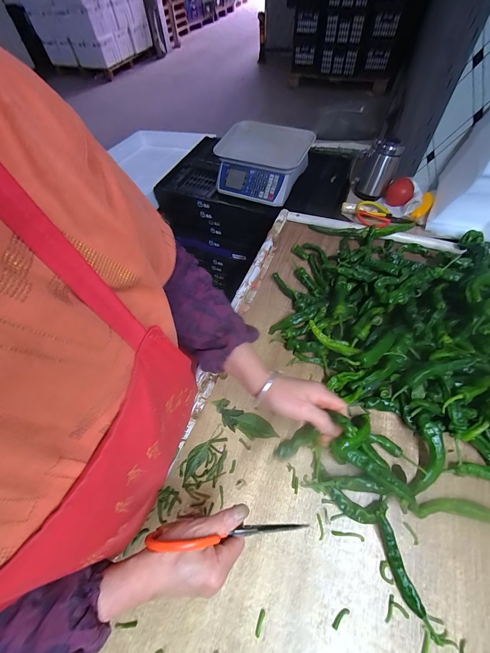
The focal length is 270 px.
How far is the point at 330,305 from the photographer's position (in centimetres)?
57.5

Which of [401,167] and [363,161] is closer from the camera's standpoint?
[363,161]

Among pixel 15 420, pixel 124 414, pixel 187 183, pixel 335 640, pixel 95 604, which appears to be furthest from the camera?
pixel 187 183

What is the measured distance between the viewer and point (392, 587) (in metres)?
0.369

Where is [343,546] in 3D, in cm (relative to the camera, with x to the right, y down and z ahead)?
(14.2, 31.6, 39.3)

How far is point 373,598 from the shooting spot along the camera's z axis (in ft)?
1.196

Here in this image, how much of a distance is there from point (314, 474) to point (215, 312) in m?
0.311

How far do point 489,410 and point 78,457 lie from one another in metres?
0.558

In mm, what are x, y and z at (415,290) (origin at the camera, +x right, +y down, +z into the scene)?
(337, -71, 537)

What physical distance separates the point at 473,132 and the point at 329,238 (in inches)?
16.52

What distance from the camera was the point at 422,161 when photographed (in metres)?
0.791

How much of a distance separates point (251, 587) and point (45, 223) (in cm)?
49.0

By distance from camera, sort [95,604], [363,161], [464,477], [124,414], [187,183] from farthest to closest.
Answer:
[187,183], [363,161], [464,477], [95,604], [124,414]

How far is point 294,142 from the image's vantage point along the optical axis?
34.25 inches

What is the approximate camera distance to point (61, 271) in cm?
18.2

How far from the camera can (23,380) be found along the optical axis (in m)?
0.163

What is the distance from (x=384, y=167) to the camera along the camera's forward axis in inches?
29.33

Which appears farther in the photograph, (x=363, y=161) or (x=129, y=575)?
(x=363, y=161)

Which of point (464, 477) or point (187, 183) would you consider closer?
point (464, 477)

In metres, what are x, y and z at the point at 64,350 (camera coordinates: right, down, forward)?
(-0.121, 0.016, 0.184)

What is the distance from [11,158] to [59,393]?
0.482 feet

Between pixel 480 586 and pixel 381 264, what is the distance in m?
0.534

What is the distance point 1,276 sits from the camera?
147 millimetres
